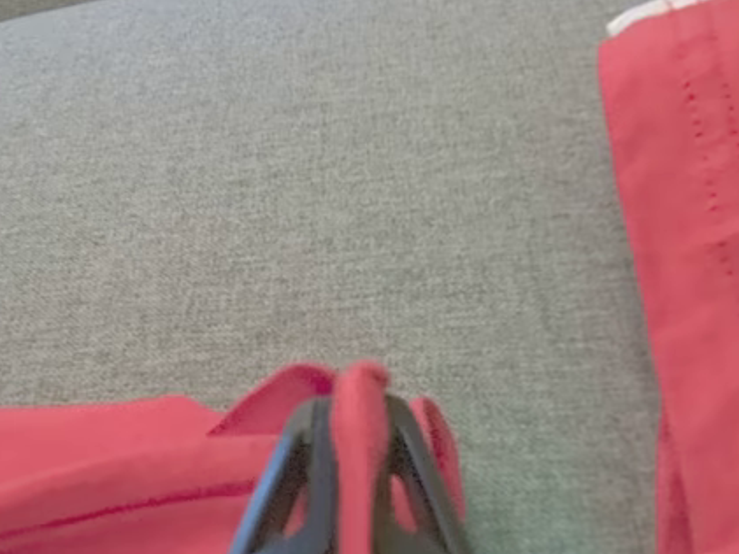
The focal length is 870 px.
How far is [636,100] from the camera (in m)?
0.142

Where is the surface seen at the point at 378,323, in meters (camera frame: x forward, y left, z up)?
(0.157, -0.001, -0.009)

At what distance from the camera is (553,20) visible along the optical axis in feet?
0.727

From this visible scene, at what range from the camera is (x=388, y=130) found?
0.197m

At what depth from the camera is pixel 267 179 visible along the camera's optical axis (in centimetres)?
19.1

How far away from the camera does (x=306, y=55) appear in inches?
9.02

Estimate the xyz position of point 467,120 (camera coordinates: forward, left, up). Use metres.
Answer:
(0.195, -0.021, 0.034)

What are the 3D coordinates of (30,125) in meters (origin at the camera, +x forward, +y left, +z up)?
(0.227, 0.089, 0.040)

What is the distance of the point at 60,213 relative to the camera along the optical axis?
0.195m

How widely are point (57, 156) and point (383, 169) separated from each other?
0.277 feet

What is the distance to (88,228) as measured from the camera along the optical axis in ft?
0.621

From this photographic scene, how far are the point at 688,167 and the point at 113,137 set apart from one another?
0.456ft

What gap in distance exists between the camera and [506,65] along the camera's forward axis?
0.683 feet

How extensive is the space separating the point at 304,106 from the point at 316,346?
7.6cm

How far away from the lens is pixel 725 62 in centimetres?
14.0
